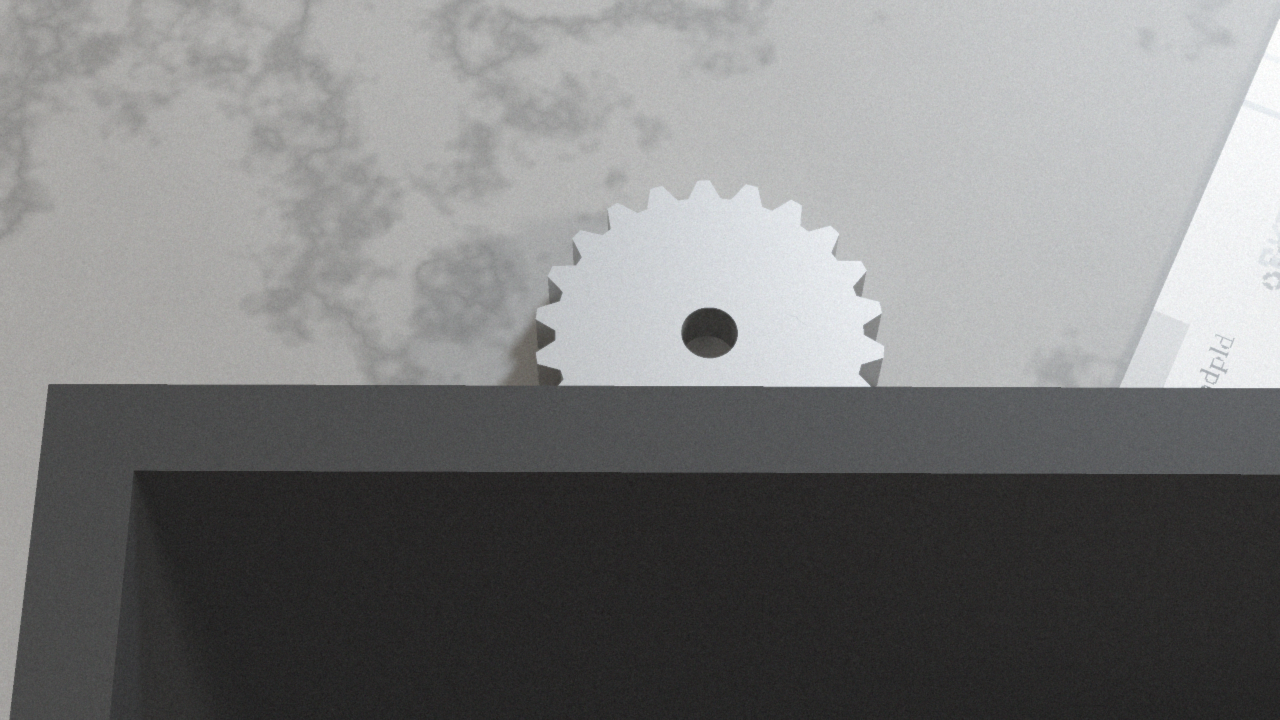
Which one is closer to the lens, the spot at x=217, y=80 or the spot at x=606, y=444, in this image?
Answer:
The spot at x=606, y=444.
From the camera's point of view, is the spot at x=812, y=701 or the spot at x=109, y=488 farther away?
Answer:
The spot at x=812, y=701.
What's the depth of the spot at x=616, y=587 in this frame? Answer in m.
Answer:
Around 0.261 meters.
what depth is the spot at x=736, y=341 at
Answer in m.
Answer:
Around 0.361 meters.
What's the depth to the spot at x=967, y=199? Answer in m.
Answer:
Around 0.382 meters.
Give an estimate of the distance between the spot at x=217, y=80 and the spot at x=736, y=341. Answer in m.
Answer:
Around 0.097 meters.
